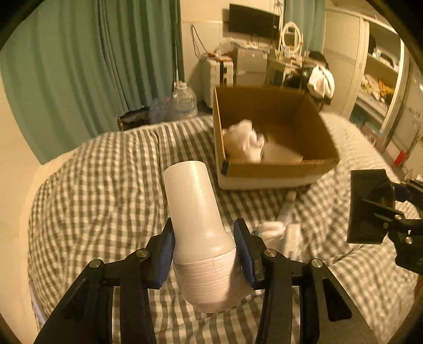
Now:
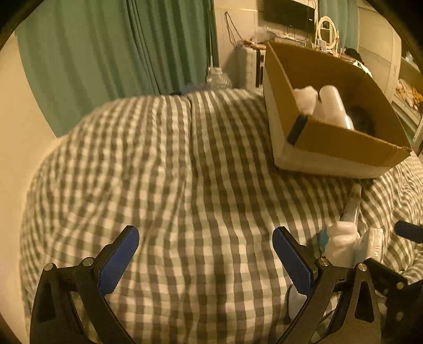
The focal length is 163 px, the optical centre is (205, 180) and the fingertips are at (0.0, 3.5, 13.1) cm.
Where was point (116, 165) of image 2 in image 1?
[110, 197]
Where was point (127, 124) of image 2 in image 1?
[112, 163]
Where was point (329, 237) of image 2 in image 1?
[259, 233]
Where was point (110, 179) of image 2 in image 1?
[108, 207]
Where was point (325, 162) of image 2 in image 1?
[256, 181]
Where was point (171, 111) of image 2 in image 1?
[143, 149]
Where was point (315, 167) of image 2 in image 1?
[250, 185]
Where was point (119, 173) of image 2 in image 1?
[113, 203]
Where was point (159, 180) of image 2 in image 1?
[141, 205]
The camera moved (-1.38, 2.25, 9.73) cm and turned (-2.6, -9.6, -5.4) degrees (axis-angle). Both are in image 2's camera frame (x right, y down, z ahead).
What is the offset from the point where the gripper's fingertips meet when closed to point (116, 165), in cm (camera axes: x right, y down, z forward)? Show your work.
In image 1: (110, 197)
Lens distortion: too large to triangulate
Depth ≈ 18.6 cm
Right of the camera ≈ -11.3 cm
Down from the camera ≈ -1.9 cm
Offset = (right, down, depth) - fingertips = (-11.3, -1.9, 18.6) - (0.0, 3.5, 13.1) = (-11.3, -5.4, 5.5) cm
Would closing now pinch that exact spot? no
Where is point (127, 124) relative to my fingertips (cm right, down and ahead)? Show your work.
In image 1: (112, 163)
Lens distortion: too large to triangulate
Depth ≈ 21.6 cm
Right of the camera ≈ -11.8 cm
Down from the camera ≈ -8.6 cm
Offset = (right, down, depth) - fingertips = (-11.8, -8.6, 21.6) - (0.0, 3.5, 13.1) = (-11.8, -12.1, 8.5) cm
Would closing now pinch that exact spot? no
